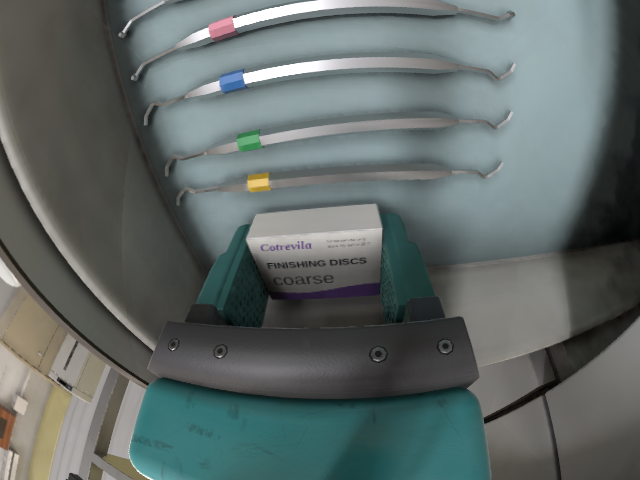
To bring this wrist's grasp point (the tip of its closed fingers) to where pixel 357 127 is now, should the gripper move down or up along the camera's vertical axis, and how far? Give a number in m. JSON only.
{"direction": "up", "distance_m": 0.047}

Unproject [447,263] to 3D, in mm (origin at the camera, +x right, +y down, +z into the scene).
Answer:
(81, 15, 146)

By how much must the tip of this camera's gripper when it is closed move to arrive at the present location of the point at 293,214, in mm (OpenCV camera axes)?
(-13, -16, -15)

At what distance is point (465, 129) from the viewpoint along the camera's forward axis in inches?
3.62

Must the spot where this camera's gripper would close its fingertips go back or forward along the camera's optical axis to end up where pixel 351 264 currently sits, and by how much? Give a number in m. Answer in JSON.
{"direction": "back", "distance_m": 0.017}

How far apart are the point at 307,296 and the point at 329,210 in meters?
0.047

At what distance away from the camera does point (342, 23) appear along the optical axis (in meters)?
0.069

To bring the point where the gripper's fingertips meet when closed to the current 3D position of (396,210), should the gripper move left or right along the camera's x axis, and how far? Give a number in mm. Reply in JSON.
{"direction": "right", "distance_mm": 38}

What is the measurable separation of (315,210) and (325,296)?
46 mm

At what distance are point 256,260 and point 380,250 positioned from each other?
0.057 metres

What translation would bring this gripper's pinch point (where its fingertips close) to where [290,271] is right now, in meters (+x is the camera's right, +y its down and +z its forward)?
(-0.014, 0.011, -0.012)

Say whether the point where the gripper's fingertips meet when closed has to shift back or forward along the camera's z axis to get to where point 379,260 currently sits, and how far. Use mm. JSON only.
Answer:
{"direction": "back", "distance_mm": 20}

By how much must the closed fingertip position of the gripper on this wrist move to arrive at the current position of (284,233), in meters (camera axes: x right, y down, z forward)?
(-0.015, -0.007, -0.025)

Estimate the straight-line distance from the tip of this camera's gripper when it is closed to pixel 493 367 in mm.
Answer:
185

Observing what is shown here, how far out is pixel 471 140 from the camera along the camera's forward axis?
9.5cm

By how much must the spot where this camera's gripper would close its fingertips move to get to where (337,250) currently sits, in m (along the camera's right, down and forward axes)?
(0.007, 0.001, -0.023)

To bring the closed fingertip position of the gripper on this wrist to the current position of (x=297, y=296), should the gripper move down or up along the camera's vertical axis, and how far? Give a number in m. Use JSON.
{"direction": "down", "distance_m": 0.026}

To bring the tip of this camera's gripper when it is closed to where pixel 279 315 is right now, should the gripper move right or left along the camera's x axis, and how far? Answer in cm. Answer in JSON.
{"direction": "left", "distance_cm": 2.4}

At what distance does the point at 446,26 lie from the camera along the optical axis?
0.064 meters

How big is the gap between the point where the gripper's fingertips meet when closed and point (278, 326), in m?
0.051
